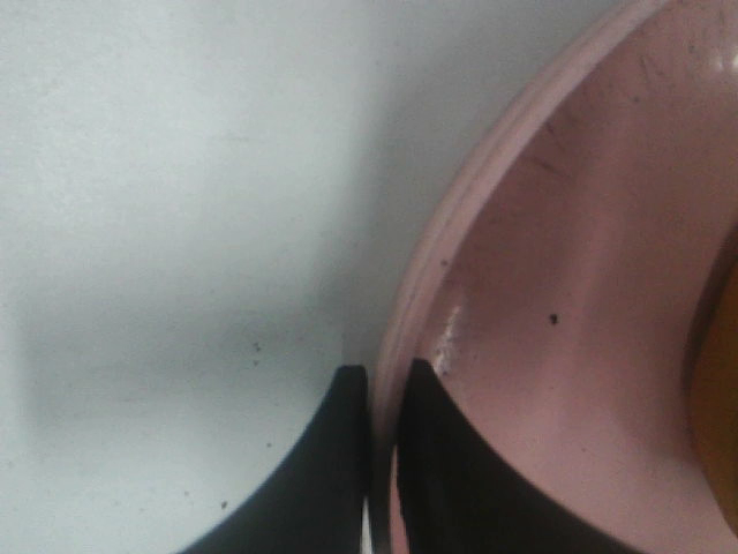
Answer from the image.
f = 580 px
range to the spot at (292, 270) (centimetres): 11.0
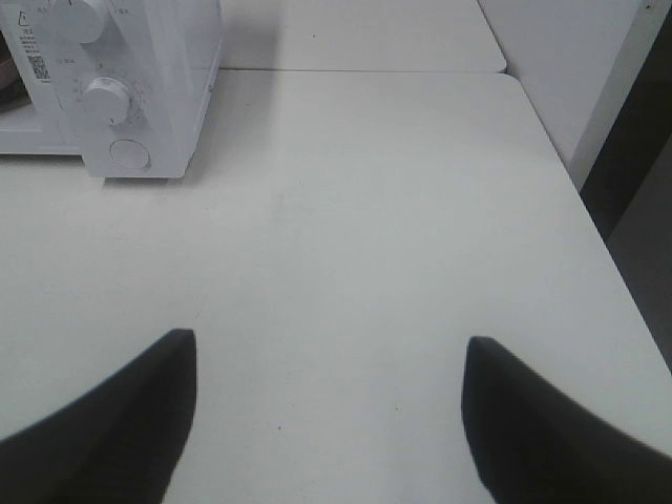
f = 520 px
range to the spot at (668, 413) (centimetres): 37.2
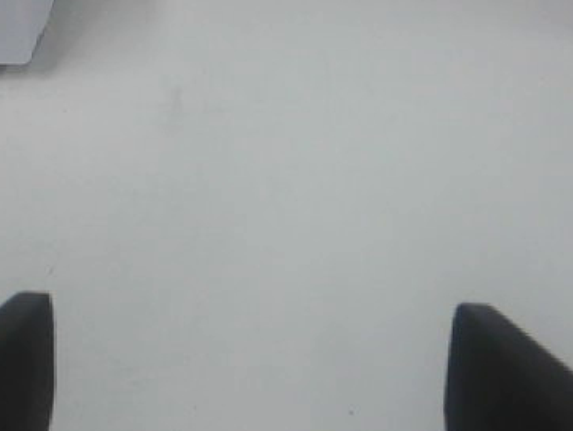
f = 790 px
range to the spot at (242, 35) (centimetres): 55.4
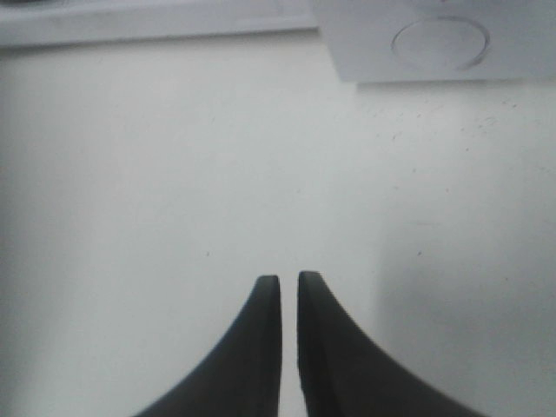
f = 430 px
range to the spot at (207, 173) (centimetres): 22.9
